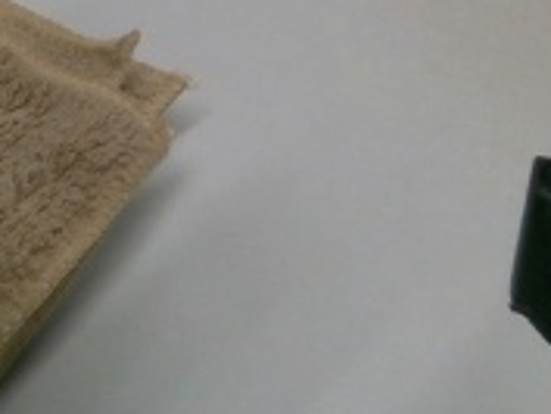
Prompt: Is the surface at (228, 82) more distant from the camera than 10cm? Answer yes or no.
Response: Yes.

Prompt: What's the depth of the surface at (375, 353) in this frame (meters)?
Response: Measured from the camera, the surface at (375, 353) is 0.157m away.

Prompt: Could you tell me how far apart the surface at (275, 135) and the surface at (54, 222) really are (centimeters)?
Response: Between the surface at (275, 135) and the surface at (54, 222), the distance is 7.0cm.

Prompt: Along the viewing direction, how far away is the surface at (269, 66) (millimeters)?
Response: The estimated depth of the surface at (269, 66) from the camera is 195mm.

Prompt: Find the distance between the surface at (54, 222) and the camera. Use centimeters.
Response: The surface at (54, 222) appears at a camera distance of 13.3cm.

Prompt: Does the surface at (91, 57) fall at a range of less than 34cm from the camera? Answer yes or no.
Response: Yes.

